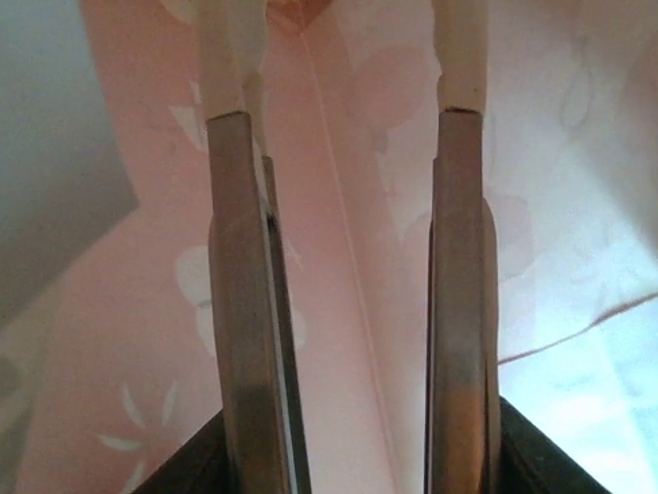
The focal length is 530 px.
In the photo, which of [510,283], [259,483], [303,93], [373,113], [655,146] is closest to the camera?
[259,483]

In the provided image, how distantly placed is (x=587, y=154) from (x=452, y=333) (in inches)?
5.49

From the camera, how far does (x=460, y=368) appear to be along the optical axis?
7.5cm

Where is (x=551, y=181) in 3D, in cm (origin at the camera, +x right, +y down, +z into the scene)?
(8.5, -2.5, 19.5)

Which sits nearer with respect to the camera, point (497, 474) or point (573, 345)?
point (497, 474)

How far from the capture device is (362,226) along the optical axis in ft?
0.876

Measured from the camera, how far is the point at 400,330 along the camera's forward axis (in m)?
0.265

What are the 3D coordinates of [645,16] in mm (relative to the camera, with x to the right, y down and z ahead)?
(102, -74, 163)

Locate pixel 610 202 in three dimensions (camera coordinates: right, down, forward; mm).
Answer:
(101, -16, 183)

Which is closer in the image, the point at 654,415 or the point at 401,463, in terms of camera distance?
the point at 654,415

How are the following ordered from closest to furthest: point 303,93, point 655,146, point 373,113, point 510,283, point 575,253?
point 655,146 → point 575,253 → point 510,283 → point 373,113 → point 303,93

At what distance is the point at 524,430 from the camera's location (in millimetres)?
74

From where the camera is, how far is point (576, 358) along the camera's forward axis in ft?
0.670

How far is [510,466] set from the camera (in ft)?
0.231

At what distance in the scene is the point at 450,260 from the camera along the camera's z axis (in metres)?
0.079

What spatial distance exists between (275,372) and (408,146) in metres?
0.180

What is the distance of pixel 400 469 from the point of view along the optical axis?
286 mm

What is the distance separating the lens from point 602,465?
207 mm

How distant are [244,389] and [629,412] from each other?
17.9cm

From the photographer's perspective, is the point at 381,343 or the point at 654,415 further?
the point at 381,343

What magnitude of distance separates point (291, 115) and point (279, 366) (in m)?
0.209

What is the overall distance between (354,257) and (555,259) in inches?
4.17

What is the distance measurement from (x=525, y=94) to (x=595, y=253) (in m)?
0.065
